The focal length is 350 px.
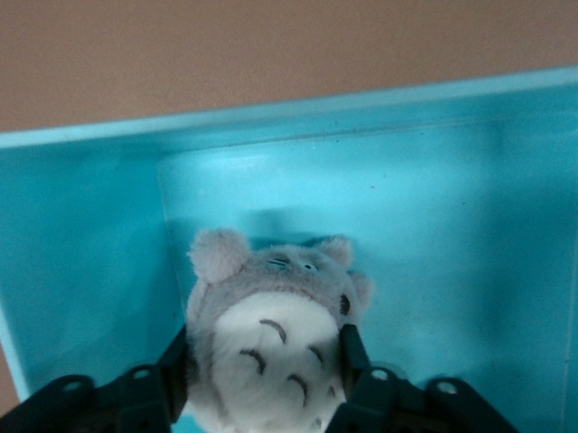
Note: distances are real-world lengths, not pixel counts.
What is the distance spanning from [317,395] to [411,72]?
5.98 inches

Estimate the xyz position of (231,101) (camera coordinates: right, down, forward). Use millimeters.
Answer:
(-31, -62, 182)

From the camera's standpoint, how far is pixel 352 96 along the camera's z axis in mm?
78

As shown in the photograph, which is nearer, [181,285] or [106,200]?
[106,200]

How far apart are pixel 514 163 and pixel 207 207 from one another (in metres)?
0.163

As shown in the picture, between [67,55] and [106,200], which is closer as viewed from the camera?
[106,200]

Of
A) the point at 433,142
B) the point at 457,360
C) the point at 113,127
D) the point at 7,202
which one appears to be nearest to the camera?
the point at 113,127

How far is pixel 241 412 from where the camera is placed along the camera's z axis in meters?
0.125

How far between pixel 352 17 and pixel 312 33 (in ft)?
0.067

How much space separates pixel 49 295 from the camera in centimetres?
12.2

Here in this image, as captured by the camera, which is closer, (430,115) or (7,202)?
(7,202)

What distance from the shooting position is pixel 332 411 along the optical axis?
13.7 cm

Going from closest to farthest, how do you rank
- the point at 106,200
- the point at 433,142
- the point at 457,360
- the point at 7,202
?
the point at 7,202 → the point at 106,200 → the point at 433,142 → the point at 457,360

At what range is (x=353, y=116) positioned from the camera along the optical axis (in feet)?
0.343

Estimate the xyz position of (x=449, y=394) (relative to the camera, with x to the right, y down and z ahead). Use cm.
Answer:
(4.6, 5.1, 10.1)

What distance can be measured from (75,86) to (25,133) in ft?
0.406

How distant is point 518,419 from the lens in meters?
0.209

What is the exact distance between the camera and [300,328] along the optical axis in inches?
5.16

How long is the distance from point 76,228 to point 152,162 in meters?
0.062

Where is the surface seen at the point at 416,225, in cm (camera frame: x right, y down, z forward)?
(6.7, 0.3, 18.8)

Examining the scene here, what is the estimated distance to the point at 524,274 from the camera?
0.616 feet

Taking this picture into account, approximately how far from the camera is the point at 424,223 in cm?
18.7

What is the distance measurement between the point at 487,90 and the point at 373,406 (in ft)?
0.283
